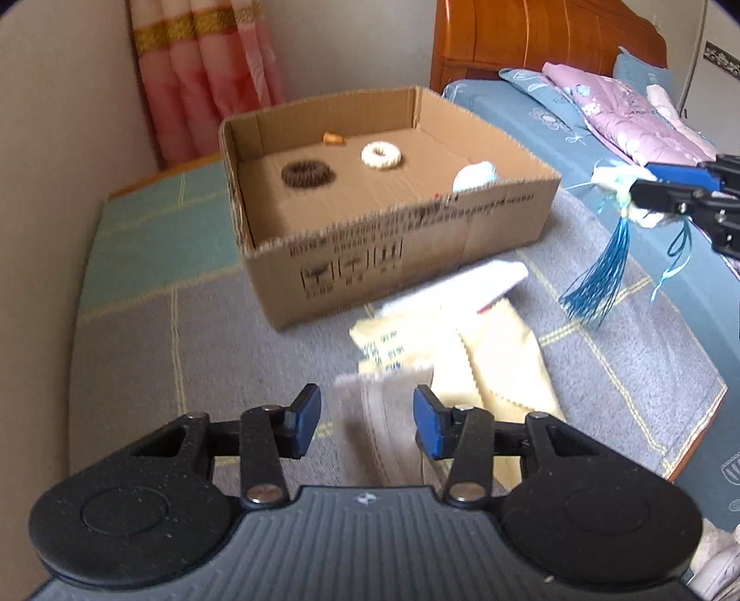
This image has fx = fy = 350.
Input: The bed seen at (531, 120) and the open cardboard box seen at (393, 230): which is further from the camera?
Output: the bed
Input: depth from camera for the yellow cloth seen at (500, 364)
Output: 19.3cm
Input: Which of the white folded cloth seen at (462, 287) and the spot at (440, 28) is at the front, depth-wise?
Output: the white folded cloth seen at (462, 287)
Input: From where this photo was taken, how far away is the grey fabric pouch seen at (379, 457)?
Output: 18.5cm
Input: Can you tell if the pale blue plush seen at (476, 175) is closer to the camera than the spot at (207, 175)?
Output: yes
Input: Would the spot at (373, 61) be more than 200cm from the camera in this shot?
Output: no
